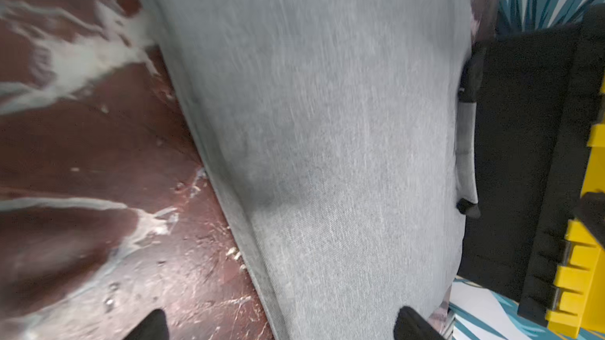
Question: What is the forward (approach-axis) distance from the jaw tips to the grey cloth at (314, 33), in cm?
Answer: 6.5 centimetres in the pointing direction.

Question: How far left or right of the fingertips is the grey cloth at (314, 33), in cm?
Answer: Around 1.5 centimetres to the right.

